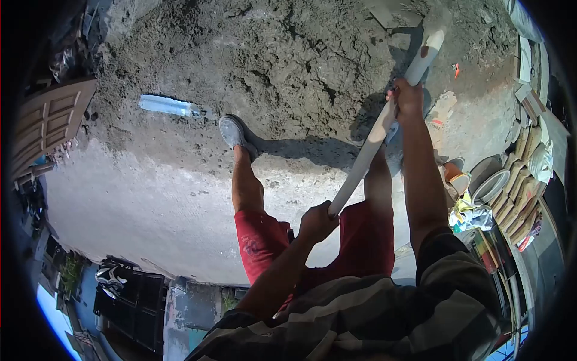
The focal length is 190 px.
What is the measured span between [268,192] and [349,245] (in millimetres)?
733

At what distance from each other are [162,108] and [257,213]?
29.07 inches

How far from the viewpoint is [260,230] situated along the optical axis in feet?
1.736

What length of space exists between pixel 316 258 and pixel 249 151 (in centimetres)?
126.7

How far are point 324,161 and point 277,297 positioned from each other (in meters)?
0.812

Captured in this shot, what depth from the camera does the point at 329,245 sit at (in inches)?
68.26

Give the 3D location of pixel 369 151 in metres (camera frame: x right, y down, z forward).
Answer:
(0.176, -0.065, 0.417)

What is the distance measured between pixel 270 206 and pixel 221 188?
1.196 feet

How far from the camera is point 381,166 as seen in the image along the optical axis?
83.2 centimetres

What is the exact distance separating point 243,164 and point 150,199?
1.087 meters

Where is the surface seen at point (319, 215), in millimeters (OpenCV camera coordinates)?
(60, 92, 462)

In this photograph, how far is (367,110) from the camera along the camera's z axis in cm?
77.1

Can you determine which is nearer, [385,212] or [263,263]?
[263,263]

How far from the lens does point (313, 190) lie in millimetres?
1220

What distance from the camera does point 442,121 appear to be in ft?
2.922

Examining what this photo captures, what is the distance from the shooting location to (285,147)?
986mm

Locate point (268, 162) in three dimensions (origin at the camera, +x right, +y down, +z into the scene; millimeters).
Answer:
(-152, -89, 1035)

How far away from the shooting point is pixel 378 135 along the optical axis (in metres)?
0.391

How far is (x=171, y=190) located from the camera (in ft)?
3.739
